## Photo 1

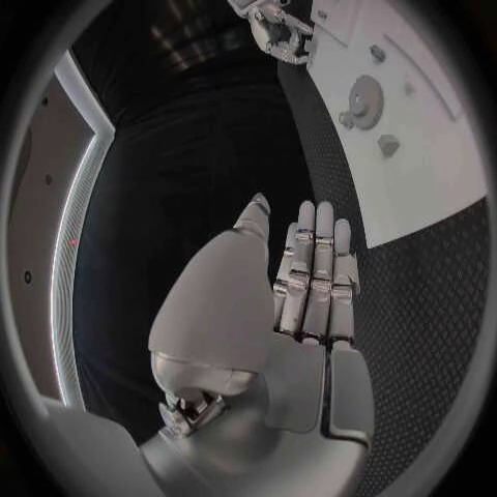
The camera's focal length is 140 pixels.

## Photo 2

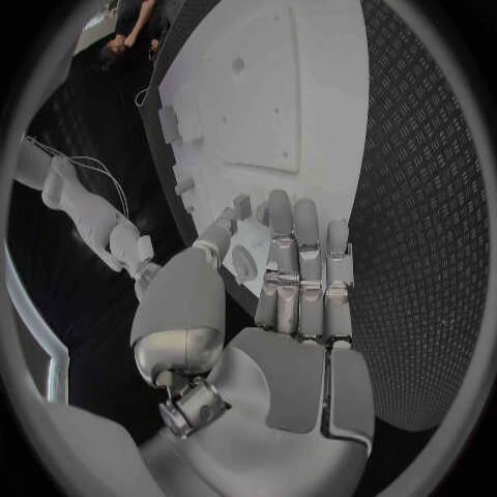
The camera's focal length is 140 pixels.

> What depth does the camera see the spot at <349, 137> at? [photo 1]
about 15.5 centimeters
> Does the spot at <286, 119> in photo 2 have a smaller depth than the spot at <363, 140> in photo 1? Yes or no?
yes
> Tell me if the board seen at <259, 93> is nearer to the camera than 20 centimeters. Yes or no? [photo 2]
yes
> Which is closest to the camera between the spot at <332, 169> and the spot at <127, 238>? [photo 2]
the spot at <332, 169>
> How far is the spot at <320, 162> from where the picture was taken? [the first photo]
about 27.4 centimeters
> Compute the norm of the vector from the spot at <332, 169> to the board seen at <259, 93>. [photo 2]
about 7.9 centimeters
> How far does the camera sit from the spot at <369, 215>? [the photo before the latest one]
about 14.5 centimeters
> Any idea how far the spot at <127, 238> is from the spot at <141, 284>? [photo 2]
about 9.7 centimeters
